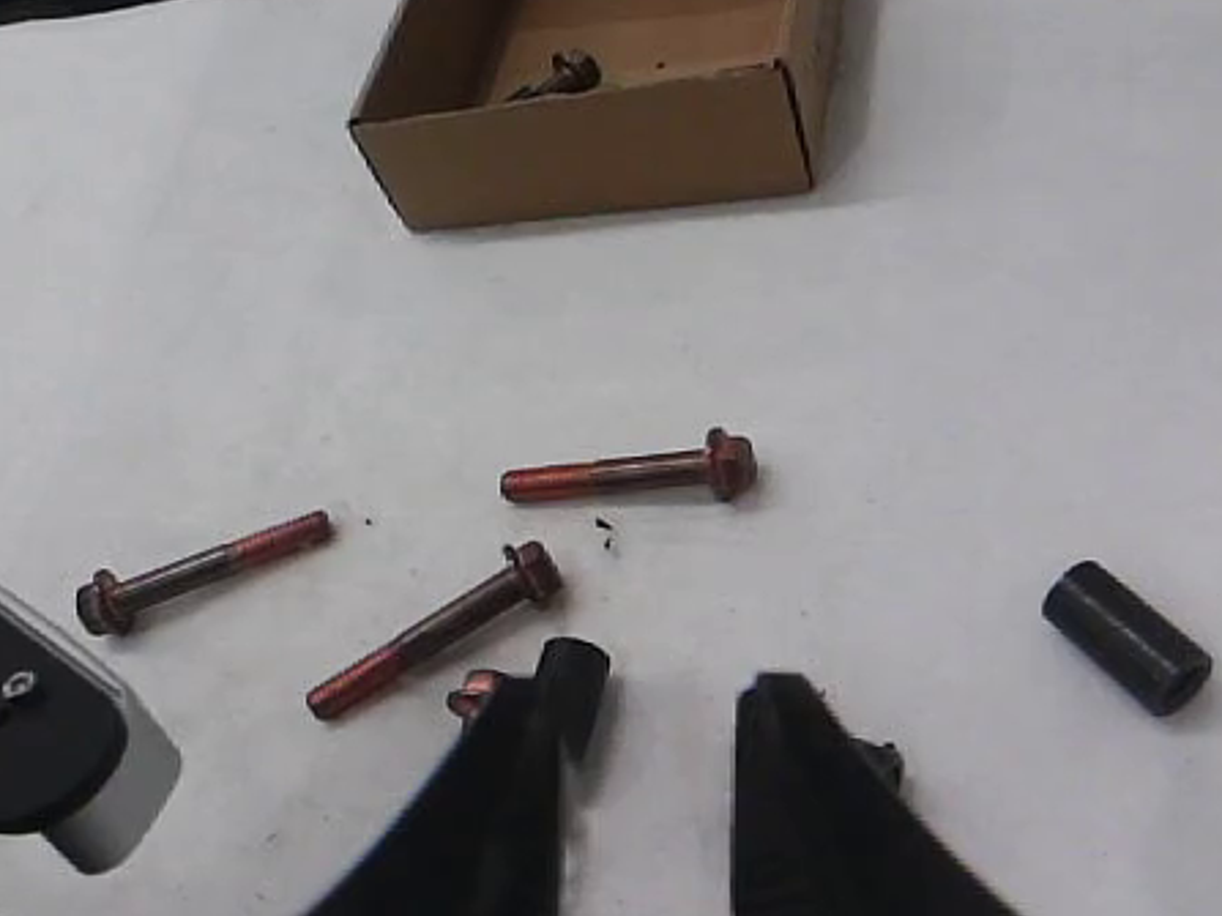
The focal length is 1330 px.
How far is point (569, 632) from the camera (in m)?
0.351
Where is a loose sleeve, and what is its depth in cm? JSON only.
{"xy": [1124, 638], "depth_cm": 29.5}
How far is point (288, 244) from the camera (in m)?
0.493
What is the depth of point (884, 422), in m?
0.370
